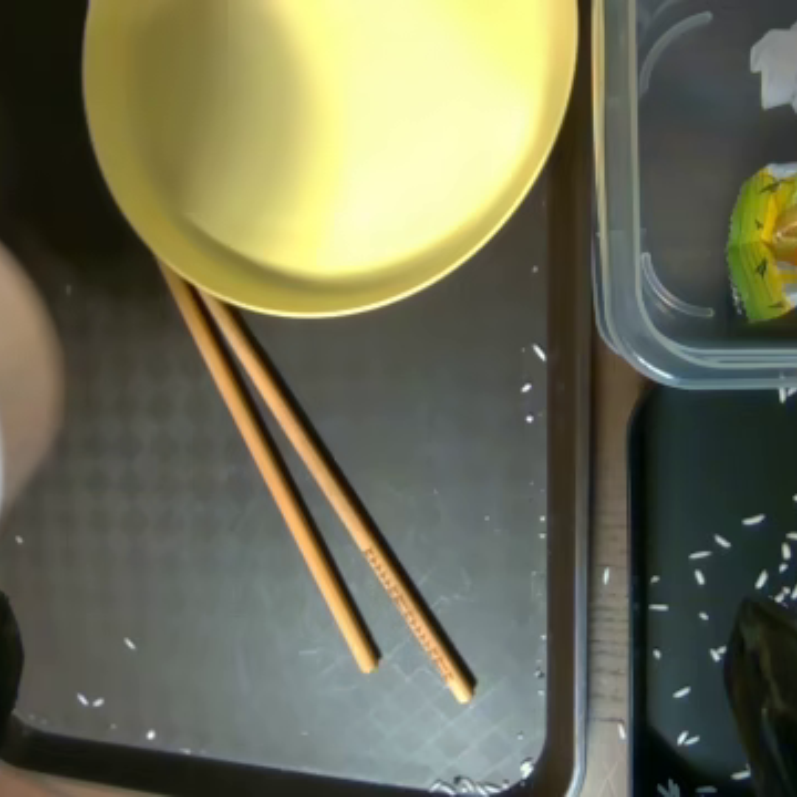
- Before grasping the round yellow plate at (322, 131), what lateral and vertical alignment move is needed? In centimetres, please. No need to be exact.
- Left by 2 cm, then up by 5 cm.
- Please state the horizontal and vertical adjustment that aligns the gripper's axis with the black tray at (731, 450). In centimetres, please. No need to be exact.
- Right by 13 cm, then down by 5 cm.
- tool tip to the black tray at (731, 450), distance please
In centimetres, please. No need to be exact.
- Approx. 21 cm.
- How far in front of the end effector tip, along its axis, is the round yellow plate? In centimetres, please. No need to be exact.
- Approx. 22 cm.
